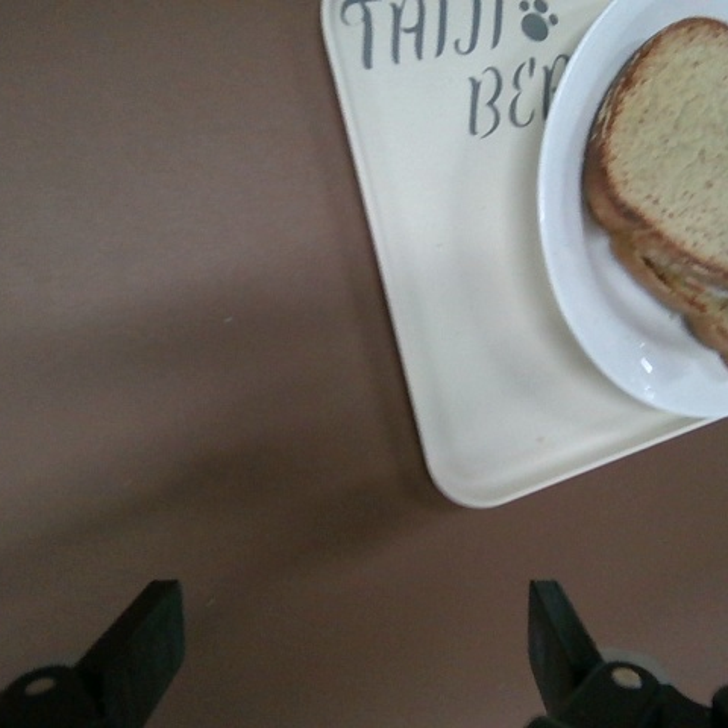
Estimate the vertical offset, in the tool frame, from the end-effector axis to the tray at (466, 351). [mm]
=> Go 60 mm up.
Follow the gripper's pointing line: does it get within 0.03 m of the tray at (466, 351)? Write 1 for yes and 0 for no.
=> 0
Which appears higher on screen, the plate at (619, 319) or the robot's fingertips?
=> In the picture, the plate at (619, 319) appears higher than the robot's fingertips.
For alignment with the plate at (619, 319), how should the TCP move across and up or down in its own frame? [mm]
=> You'd move 127 mm right and 76 mm up.
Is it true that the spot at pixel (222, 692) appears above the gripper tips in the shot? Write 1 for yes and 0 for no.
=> 0.
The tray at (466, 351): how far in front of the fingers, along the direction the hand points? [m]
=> About 0.136 m, forward only.
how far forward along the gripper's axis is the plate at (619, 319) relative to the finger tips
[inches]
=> Something like 5.9 in.
